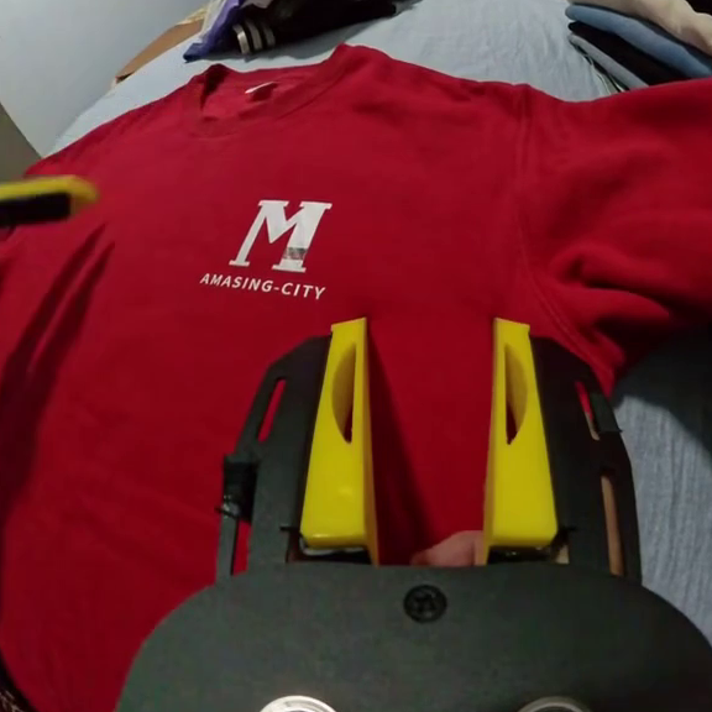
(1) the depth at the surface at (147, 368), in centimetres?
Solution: Approx. 19.7 centimetres
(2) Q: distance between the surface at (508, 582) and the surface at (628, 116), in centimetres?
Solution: Approx. 23.6 centimetres
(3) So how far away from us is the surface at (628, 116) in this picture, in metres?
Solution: Approx. 0.128 metres
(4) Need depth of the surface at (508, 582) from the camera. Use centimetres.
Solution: Approx. 4.5 centimetres
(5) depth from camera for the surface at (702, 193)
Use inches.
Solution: Approx. 3.5 inches
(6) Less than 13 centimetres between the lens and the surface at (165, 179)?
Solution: No
